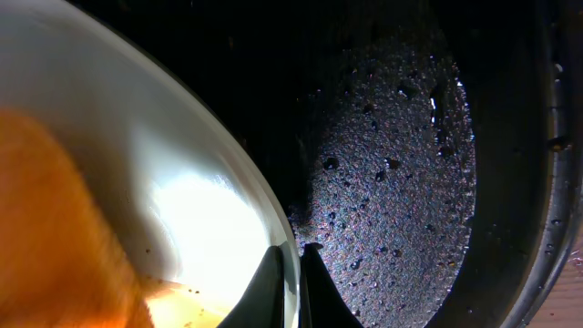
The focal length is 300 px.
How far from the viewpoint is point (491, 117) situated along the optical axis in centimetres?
8.1

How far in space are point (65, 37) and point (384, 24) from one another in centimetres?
7.7

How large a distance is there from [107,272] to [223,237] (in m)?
0.05

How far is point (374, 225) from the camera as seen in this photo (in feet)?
0.33

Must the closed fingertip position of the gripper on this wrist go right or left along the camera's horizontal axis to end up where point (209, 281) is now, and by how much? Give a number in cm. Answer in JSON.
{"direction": "left", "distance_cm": 2.8}

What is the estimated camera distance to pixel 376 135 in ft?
0.27

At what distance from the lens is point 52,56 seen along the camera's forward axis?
0.243 feet

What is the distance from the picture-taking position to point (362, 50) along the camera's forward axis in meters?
0.07

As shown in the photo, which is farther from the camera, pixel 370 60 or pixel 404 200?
pixel 404 200

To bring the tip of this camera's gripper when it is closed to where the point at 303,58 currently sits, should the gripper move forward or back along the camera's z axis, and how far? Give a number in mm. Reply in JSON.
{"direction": "back", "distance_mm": 22}

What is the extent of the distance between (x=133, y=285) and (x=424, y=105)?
116 millimetres

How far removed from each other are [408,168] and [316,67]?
0.137 feet

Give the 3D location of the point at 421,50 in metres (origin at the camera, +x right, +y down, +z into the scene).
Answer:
(0.032, -0.027, 0.072)

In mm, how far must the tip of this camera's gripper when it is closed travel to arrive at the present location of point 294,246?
11

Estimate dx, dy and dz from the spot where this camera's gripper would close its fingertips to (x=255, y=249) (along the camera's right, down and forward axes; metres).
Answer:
(-0.011, -0.006, 0.002)

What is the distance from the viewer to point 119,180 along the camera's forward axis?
0.09 m

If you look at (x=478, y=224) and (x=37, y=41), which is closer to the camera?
(x=37, y=41)

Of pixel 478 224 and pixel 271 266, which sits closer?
pixel 271 266

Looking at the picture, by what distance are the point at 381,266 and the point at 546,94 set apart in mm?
75

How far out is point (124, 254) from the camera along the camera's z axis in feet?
0.34

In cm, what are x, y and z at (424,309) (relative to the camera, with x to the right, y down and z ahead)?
(5.8, 6.3, 12.6)

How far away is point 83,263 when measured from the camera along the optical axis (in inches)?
3.88

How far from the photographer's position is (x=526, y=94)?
77mm

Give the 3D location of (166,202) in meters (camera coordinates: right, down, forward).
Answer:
(-0.038, 0.012, 0.091)

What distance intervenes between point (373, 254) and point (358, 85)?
65 millimetres
